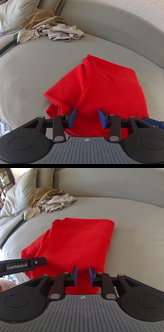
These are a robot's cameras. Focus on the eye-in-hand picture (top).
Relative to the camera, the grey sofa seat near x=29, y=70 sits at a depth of 22.4 centimetres.
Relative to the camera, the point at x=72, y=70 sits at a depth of 21.0 centimetres.
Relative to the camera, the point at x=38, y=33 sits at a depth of 42.4 centimetres.
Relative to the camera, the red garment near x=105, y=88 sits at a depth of 18.1 centimetres.
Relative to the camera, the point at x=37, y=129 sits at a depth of 6.5 centimetres.
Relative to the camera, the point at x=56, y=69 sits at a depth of 25.1 centimetres.
